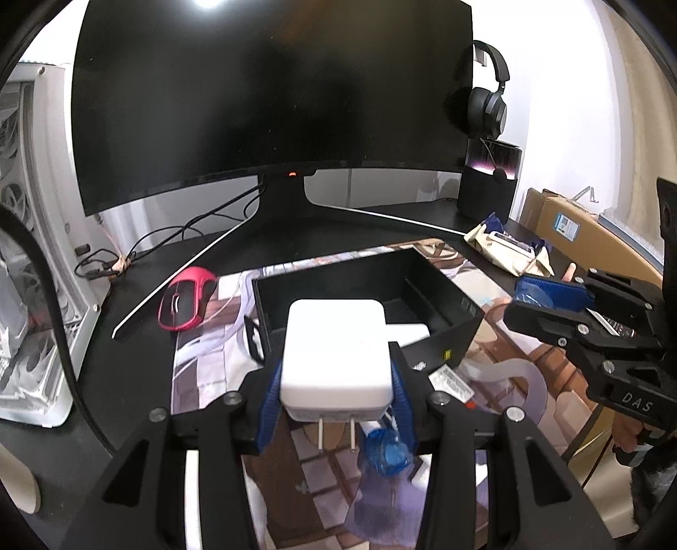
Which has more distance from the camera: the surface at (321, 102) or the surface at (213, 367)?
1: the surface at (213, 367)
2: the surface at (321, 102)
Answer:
2
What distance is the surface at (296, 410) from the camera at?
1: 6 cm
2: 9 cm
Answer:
2
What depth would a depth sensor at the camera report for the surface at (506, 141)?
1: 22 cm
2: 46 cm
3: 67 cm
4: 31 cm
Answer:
2
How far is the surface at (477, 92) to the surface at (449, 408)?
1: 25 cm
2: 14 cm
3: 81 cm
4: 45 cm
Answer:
4
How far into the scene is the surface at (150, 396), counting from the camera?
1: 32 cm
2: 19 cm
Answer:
2
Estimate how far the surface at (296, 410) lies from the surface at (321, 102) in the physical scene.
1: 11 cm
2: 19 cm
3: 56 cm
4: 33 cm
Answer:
4
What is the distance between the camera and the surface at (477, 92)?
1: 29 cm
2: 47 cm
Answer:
1
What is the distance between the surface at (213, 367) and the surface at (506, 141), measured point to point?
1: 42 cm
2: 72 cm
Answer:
2
